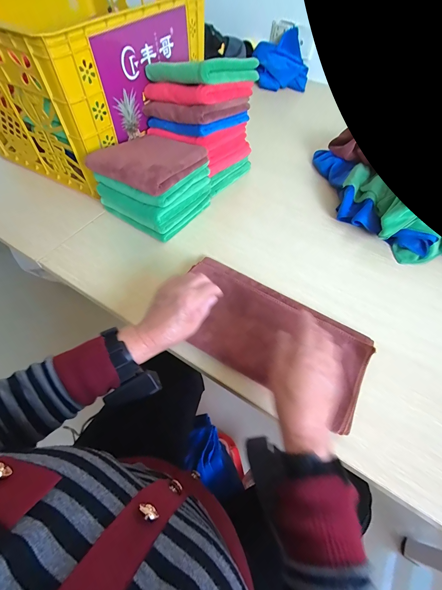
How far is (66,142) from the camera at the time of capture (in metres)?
0.547

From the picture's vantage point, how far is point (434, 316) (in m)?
0.487

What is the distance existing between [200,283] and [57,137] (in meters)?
0.474

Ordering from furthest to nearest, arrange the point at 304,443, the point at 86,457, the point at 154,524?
1. the point at 304,443
2. the point at 86,457
3. the point at 154,524

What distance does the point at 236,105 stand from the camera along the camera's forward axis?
57.6 centimetres

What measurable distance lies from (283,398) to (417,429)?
9.75 inches

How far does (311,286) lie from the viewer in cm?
50.4

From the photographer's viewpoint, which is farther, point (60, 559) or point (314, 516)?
point (314, 516)

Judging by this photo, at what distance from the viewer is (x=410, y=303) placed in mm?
504

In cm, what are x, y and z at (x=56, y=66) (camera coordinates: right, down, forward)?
(-26.2, -36.2, 41.7)

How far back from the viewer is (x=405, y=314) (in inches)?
19.06

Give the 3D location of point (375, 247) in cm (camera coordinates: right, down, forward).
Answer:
(34.5, -10.5, 58.5)

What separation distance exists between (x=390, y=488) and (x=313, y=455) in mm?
171

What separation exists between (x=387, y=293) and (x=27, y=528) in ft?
1.934

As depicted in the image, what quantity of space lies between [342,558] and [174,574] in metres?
0.140

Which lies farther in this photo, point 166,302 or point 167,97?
point 167,97

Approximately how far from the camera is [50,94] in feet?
1.486

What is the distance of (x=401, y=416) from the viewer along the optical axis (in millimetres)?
389

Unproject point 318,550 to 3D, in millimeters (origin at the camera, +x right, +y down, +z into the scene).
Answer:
(80, 209, 215)

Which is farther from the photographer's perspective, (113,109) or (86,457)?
(113,109)

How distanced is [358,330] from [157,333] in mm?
333

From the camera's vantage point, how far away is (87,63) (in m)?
0.454

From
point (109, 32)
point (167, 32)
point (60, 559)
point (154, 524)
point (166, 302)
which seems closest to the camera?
point (60, 559)
